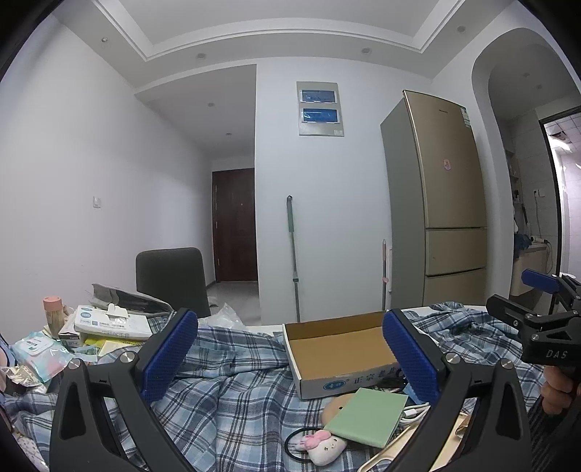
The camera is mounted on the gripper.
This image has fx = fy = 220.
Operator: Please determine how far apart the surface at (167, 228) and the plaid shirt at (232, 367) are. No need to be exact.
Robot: That's roughly 2.6 metres.
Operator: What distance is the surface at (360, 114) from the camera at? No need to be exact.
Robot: Its depth is about 1.4 metres.
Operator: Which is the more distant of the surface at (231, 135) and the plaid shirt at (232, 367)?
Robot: The surface at (231, 135) is deeper.
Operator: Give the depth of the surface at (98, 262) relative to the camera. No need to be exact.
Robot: It's roughly 1.3 metres from the lens.
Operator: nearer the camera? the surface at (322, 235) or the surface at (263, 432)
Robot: Closer: the surface at (263, 432)
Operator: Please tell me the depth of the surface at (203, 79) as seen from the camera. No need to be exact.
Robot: I'd estimate 1.5 metres.
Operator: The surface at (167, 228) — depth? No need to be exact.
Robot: Around 2.5 metres.
